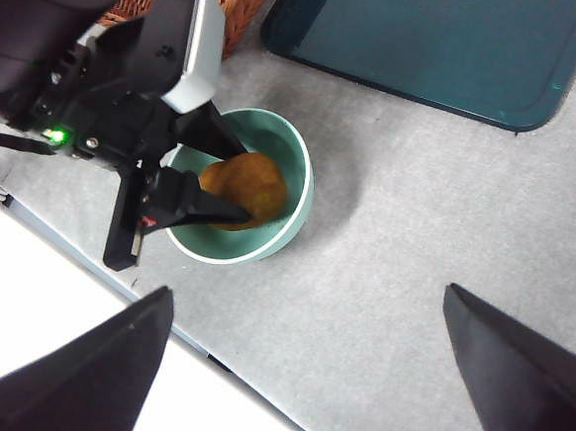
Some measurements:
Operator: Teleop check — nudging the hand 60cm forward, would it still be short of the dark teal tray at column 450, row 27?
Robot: no
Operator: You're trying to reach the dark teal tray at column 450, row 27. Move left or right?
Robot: right
